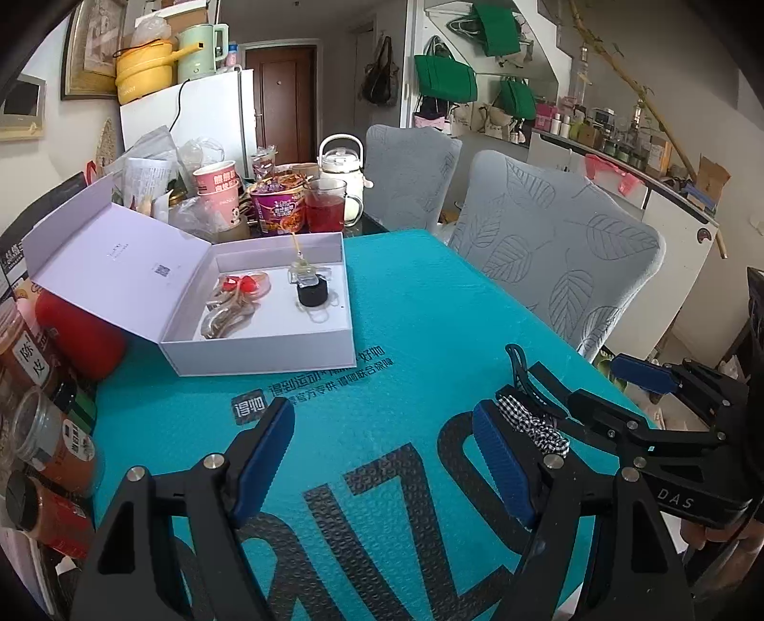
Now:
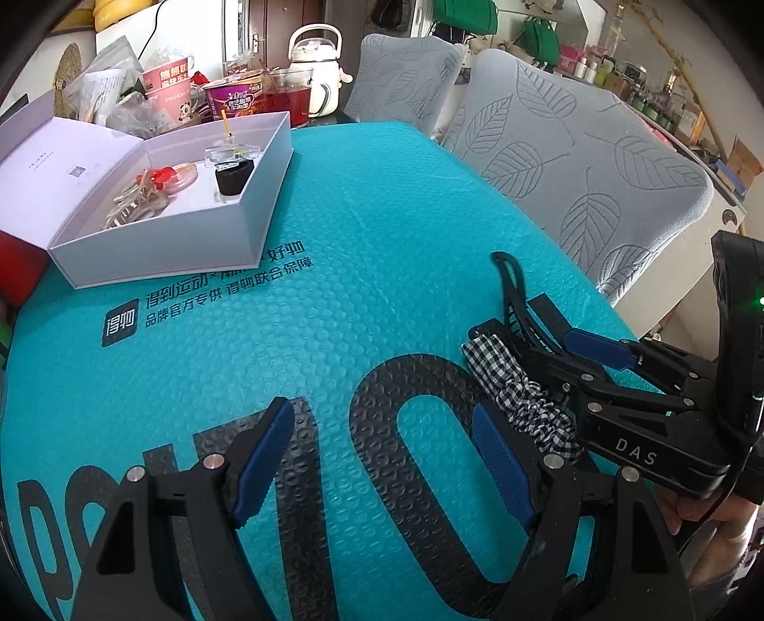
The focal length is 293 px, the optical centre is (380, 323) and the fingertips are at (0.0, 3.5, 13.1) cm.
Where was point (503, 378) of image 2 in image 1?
[517, 419]
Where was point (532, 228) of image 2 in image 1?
[527, 314]
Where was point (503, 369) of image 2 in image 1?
[517, 414]
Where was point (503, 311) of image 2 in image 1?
[513, 380]
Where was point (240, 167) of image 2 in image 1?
[319, 286]
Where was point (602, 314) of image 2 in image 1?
[580, 367]
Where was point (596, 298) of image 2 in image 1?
[575, 357]
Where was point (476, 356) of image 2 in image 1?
[501, 408]
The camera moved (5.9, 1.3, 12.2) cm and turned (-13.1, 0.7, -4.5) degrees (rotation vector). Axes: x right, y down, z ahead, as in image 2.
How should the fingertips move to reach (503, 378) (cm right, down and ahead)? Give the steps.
Same point in image 1: (517, 419)
Lens distortion: too large to triangulate
Depth: about 14.5 cm
Right of the camera: about 6.6 cm
Down from the camera: about 3.0 cm
From the fingertips = (right, down, depth) - fingertips = (6.6, 3.0, 14.5) - (0.0, 3.5, 13.1) = (6.6, -0.5, 1.4) cm
Between the fingers? no
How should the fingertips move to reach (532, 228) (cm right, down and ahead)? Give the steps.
Same point in image 1: (527, 314)
Lens distortion: too large to triangulate
Depth: about 25.6 cm
Right of the camera: about 15.3 cm
Down from the camera: about -9.6 cm
From the fingertips = (right, down, depth) - fingertips = (15.3, -9.6, 25.6) - (0.0, 3.5, 13.1) = (15.3, -13.1, 12.5) cm
Between the fingers? no
